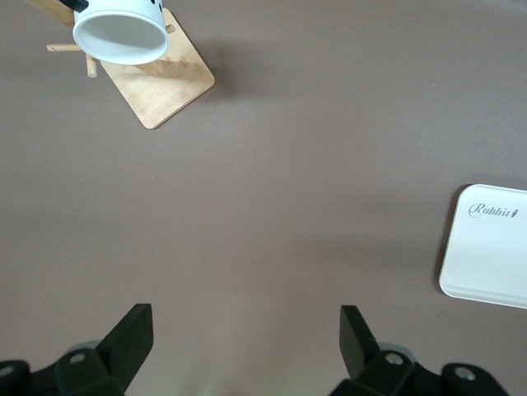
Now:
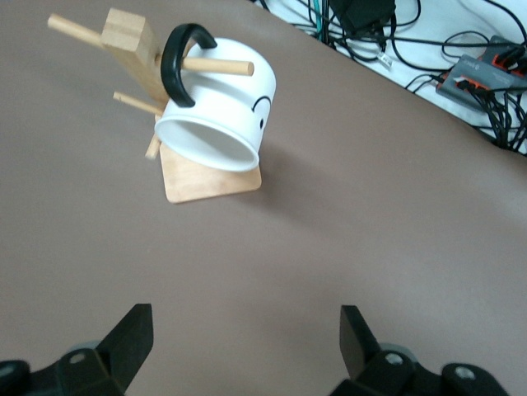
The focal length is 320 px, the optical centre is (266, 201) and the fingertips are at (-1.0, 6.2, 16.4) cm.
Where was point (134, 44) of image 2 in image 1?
out of view
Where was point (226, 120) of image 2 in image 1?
[117, 5]
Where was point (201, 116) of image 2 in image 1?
[97, 9]
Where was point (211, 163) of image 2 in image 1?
[141, 61]
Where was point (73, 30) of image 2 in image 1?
out of view
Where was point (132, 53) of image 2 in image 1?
out of view
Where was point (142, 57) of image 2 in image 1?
out of view
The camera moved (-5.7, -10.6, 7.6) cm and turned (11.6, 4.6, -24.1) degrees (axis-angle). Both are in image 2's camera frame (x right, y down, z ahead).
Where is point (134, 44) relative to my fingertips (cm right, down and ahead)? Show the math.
Same point in image 1: out of view, so can't triangulate
Depth ≈ 20.7 cm
Right of the camera ≈ -8.6 cm
Down from the camera ≈ -10.3 cm
From the fingertips = (right, down, depth) − fingertips = (-8.6, -10.3, 20.7) − (-1.0, 6.2, 16.4) = (-7.6, -16.5, 4.3) cm
Would closing now pinch that exact spot? no
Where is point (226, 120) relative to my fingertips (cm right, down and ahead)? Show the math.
Same point in image 1: (117, 5)
Lens distortion: small
With the camera's turn undone = (117, 5) rotated by (-11.6, -4.6, 24.1) degrees = (178, 36)
Parallax in y = 36 − 120 = -84 px
Pixels from centre = 36 − 201 = -165 px
Depth = (focal length × move down − pixels from centre × move ahead) ÷ parallax = (320 × (-10.6) − (-165) × 7.6) ÷ (-84) = (-3392 − (-1254)) ÷ (-84) = -2138 ÷ (-84) = 25.5 cm
Right of the camera = (x − centre x) × depth ÷ focal length = (226 − 266) × 25.5 ÷ 320 = -3.2 cm
Down from the camera = (y − centre y) × depth ÷ focal length = (120 − 201) × 25.5 ÷ 320 = -6.5 cm
From the fingertips = (right, down, depth) − fingertips = (-3.2, -6.5, 25.5) − (-1.0, 6.2, 16.4) = (-2.2, -12.7, 9.1) cm
Would closing now pinch that exact spot? no
